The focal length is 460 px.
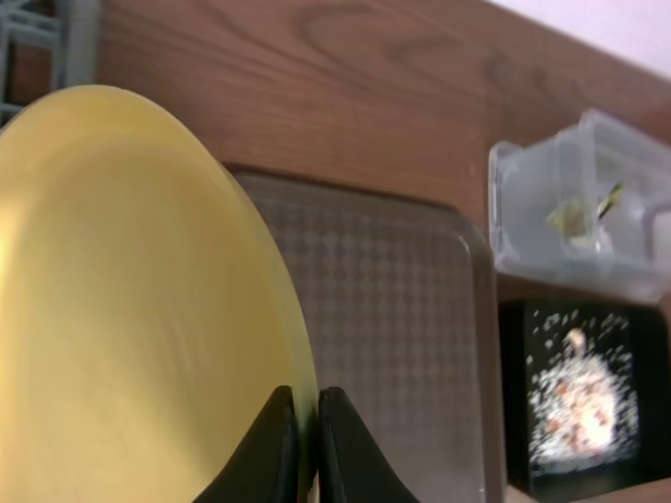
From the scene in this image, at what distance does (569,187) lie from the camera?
0.462 metres

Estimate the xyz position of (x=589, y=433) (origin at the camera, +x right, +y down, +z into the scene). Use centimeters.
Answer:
(27.3, 19.7, 50.8)

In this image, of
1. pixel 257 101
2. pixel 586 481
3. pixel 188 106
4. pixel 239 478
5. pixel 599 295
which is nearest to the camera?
pixel 239 478

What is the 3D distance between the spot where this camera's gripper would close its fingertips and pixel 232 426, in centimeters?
2.7

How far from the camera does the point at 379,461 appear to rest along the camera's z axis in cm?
6.5

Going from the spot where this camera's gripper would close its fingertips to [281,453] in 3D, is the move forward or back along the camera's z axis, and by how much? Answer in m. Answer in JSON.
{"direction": "back", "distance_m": 0.027}

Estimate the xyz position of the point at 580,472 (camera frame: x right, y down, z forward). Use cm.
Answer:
(25.6, 23.2, 49.0)

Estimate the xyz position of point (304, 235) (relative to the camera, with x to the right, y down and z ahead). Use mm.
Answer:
(-25, -12, 352)

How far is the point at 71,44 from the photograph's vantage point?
0.872ft

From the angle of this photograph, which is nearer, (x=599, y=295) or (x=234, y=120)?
(x=234, y=120)

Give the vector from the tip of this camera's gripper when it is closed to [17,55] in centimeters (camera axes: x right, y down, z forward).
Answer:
(-18.1, -15.1, 16.0)

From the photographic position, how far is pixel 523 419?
16.14 inches

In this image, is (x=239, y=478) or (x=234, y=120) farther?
(x=234, y=120)

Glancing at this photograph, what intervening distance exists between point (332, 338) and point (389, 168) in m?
0.164

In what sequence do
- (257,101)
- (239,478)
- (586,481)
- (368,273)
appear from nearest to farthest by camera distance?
(239,478)
(257,101)
(368,273)
(586,481)

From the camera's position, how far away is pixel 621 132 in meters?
0.437

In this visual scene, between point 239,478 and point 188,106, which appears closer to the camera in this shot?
point 239,478

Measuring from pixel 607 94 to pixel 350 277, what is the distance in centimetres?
52.2

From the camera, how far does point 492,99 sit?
51.3 centimetres

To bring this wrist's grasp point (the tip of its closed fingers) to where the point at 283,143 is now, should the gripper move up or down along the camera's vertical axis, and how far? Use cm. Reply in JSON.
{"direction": "up", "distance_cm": 11.9}

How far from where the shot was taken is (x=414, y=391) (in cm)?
38.8

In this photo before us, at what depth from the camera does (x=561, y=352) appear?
1.659ft

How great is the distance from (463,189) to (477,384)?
0.620 feet

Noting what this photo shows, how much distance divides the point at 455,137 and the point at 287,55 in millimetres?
193

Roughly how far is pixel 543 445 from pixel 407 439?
17.9 centimetres

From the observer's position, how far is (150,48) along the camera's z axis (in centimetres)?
30.9

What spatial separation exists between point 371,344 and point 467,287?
0.127 m
